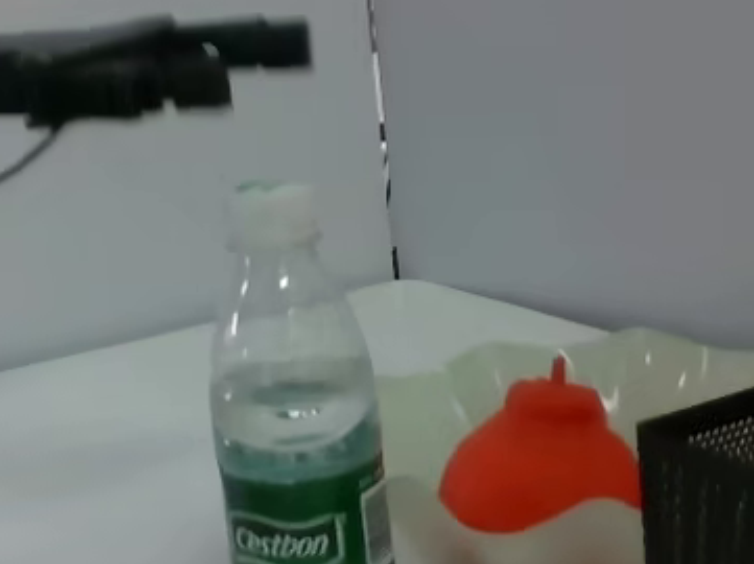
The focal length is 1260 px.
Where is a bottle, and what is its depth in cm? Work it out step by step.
Pixel: (291, 389)
Opposite edges: (218, 448), (378, 428)
Size in pixels = √((378 − 218)² + (448 − 428)²) = 161 px
Real size ≈ 5.6 cm
Distance = focal length × real size / size in pixels = 1260 × 5.6 / 161 = 43.8 cm
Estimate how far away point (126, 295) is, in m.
0.973
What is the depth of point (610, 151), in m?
0.805
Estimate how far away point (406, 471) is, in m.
0.557
